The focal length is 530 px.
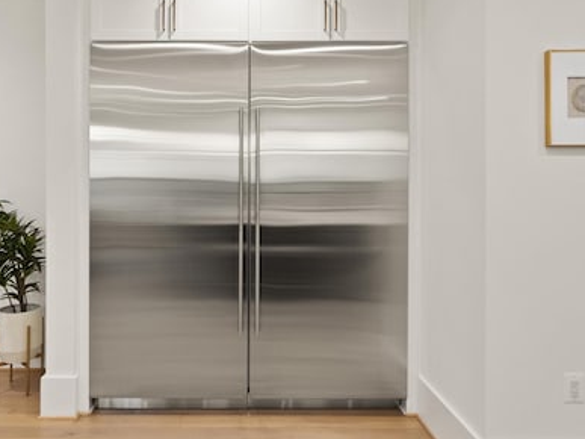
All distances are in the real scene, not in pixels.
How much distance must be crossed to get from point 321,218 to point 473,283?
2.91ft

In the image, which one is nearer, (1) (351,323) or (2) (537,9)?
(2) (537,9)

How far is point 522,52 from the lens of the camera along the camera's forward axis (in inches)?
88.0

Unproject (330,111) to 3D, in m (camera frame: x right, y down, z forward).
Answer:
(0.20, -0.60, 2.92)

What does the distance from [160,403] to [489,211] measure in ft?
6.76

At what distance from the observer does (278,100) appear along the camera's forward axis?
2894 mm

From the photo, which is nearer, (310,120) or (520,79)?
(520,79)

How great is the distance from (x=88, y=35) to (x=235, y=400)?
7.23 feet

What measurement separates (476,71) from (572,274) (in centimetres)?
93

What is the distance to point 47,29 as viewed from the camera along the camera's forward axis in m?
2.74

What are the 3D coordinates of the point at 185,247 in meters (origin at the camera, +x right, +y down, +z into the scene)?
(-0.60, 0.15, 2.91)

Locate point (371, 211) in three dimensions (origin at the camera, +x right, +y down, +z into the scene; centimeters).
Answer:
(43, -5, 299)

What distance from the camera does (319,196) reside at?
295cm

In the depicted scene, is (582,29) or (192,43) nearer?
(582,29)

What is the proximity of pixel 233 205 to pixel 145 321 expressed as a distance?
81 centimetres

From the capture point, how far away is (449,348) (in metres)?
2.69

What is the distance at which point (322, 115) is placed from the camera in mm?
2920

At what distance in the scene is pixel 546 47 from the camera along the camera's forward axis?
2.24 m

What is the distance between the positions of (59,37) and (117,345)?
1740 mm

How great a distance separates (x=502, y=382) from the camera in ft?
7.65

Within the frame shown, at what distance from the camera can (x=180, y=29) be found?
111 inches
